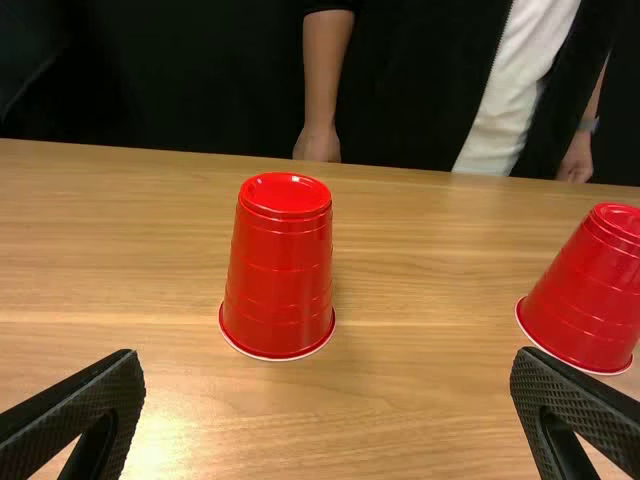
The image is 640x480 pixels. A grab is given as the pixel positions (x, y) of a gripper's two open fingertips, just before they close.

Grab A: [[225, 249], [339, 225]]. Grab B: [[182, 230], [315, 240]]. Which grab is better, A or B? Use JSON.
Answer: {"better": "A", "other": "finger_hits_object"}

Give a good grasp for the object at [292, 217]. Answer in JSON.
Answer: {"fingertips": [[216, 230], [346, 241]]}

